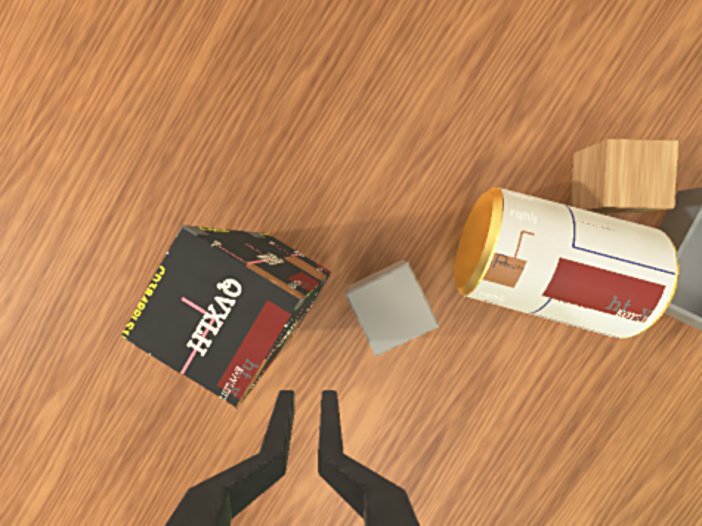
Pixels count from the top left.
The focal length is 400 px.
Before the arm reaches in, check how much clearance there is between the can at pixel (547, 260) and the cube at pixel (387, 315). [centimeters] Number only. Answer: 2.3
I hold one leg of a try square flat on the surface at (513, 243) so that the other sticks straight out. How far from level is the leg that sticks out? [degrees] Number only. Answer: 87
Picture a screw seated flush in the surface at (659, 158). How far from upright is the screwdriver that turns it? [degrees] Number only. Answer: 0
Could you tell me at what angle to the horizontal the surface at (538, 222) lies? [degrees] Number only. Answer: 29
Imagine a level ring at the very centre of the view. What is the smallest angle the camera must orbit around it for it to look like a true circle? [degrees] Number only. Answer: 3
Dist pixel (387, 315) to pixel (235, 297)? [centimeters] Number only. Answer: 12.6
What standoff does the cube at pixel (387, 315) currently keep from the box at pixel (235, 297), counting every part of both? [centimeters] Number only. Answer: 1.6
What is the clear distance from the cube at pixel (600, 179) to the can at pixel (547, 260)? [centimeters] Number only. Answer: 0.5
